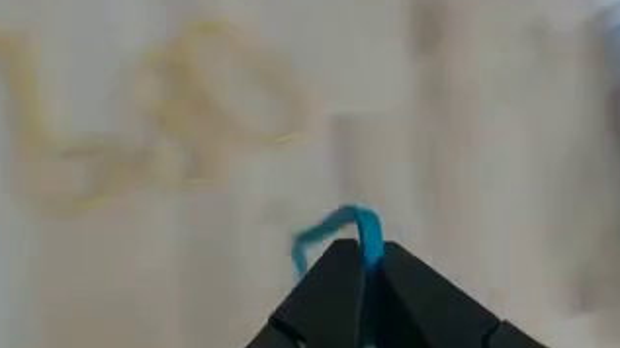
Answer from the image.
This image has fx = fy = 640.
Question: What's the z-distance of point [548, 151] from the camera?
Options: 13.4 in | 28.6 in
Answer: 13.4 in

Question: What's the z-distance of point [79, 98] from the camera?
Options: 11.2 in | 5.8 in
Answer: 11.2 in

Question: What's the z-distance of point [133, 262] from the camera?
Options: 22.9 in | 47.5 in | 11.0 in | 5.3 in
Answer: 11.0 in

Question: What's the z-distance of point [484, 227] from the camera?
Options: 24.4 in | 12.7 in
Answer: 12.7 in

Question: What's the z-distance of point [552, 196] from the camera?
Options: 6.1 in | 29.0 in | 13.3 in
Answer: 13.3 in

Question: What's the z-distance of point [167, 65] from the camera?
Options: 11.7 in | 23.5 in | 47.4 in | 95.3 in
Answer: 11.7 in

